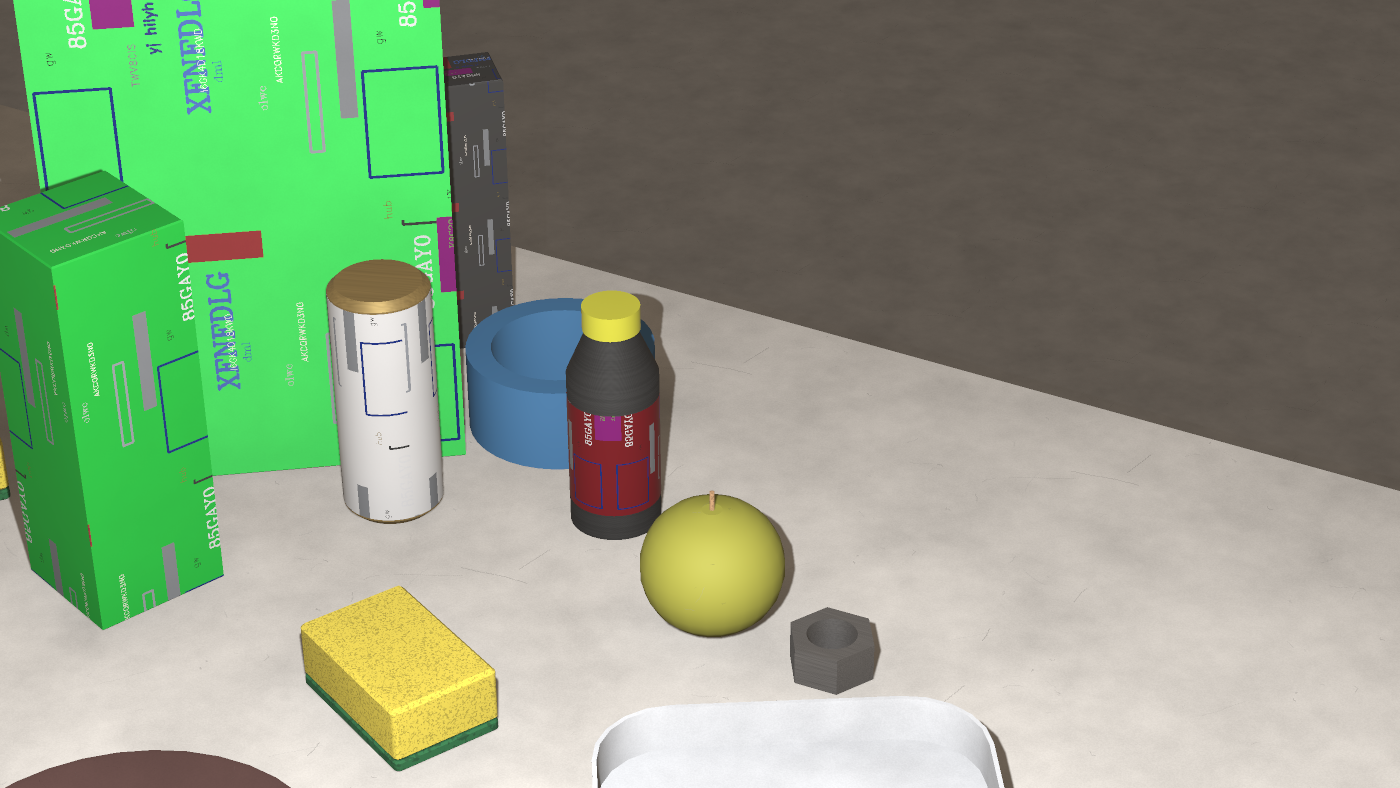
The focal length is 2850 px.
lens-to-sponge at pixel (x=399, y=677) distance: 4 ft
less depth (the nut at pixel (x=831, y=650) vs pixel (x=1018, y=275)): the nut at pixel (x=831, y=650)
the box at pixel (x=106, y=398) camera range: 4 ft
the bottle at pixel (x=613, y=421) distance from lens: 5 ft
